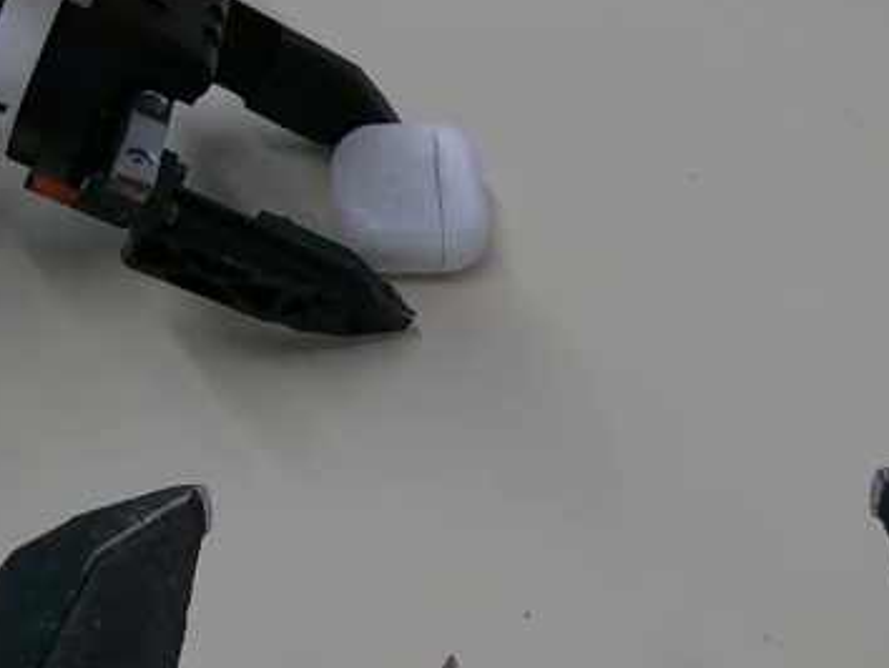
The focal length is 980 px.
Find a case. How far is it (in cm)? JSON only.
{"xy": [408, 199], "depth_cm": 27.9}
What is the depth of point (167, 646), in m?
0.091
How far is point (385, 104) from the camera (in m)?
0.297
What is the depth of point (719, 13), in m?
0.369
